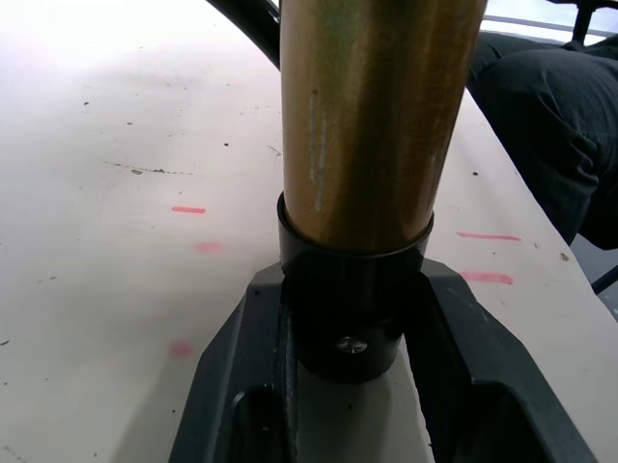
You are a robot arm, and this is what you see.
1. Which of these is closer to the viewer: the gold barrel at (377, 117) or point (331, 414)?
the gold barrel at (377, 117)
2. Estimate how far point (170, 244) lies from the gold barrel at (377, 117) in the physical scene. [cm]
8.4 centimetres
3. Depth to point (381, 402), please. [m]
0.087 metres
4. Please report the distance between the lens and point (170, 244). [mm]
117 millimetres
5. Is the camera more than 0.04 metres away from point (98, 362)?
yes
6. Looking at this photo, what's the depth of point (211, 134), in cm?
16.1 centimetres
